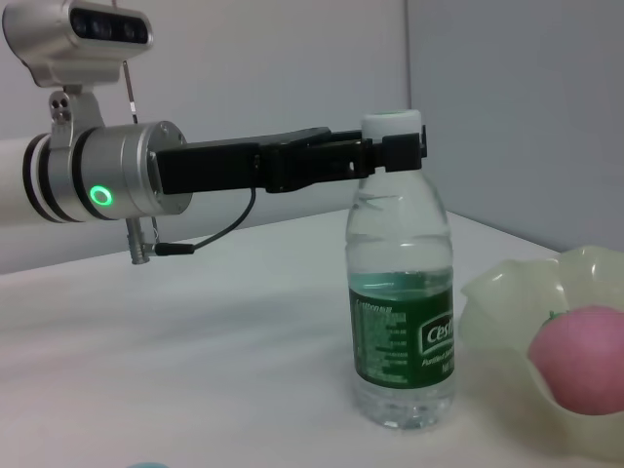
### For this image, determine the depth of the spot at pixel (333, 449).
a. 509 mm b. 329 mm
b

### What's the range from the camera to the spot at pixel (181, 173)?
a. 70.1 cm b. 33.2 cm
b

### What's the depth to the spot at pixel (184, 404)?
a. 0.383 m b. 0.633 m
a

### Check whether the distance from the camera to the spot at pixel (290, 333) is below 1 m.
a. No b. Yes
b

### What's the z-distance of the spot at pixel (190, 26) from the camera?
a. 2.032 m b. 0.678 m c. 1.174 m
b

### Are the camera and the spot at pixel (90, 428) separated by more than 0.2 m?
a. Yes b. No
a

